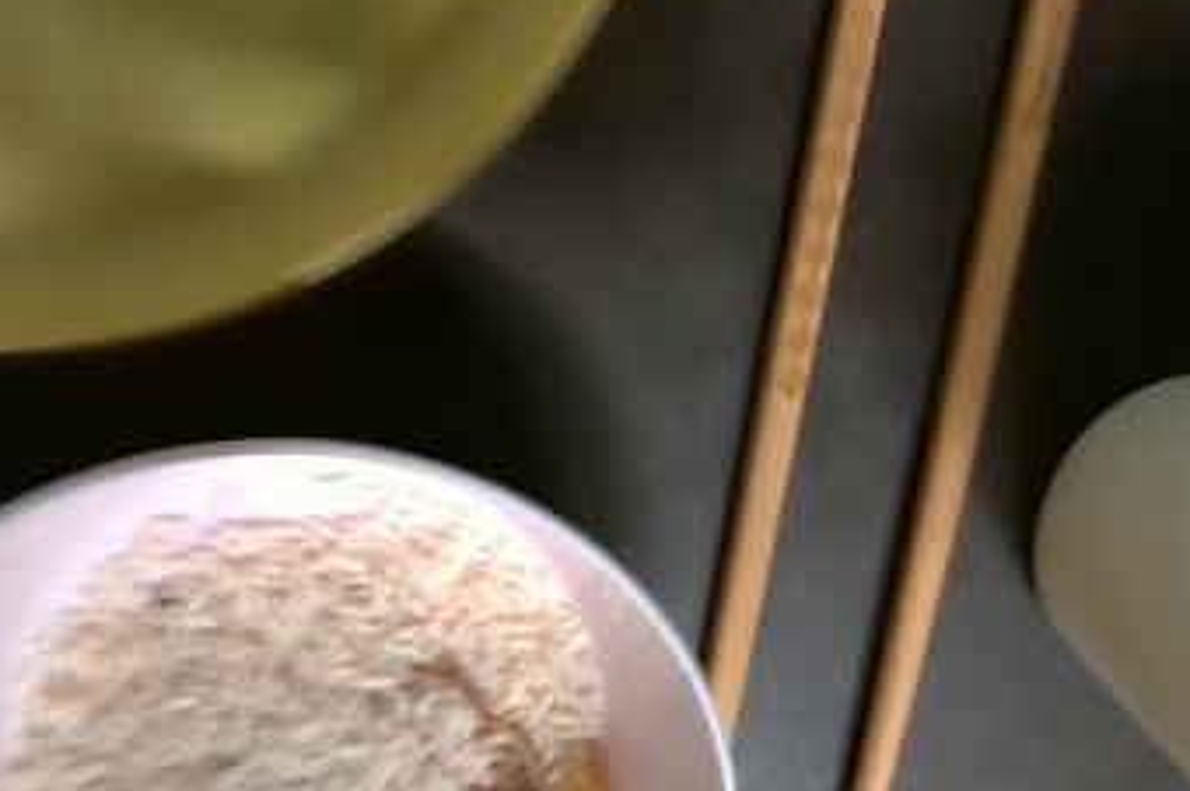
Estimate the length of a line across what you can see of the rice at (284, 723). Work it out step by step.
Physical size ≈ 9.0 cm
Edge pixels: (25, 680), (595, 775)
Size in the image = √((595 − 25)² + (775 − 680)²) = 578 px
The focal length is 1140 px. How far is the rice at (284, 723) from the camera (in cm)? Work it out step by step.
Distance = focal length × physical size ÷ size in the image = 1140 × 9.0 ÷ 578 = 17.8 cm
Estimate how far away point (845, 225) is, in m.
0.184
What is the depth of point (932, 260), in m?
0.188
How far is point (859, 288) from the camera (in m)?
0.188
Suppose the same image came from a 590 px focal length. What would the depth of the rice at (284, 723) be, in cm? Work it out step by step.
Distance = focal length × physical size ÷ size in the image = 590 × 9.0 ÷ 578 = 9.2 cm
